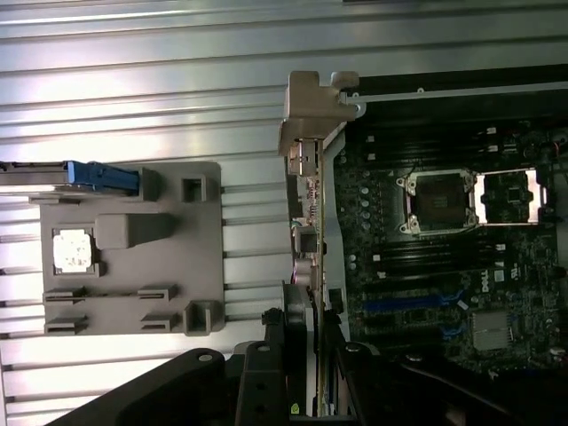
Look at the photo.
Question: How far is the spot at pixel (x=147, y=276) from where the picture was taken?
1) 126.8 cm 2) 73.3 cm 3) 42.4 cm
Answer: 3)

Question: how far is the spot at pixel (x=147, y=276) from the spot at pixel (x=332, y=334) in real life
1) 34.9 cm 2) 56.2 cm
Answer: 1)

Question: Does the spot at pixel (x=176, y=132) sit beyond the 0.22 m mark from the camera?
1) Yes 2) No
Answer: 1)

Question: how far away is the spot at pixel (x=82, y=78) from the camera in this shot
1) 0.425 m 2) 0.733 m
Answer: 1)

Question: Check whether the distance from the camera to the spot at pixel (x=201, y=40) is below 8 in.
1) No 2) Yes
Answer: 1)

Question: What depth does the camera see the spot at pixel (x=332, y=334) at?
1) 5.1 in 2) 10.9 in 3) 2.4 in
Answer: 1)

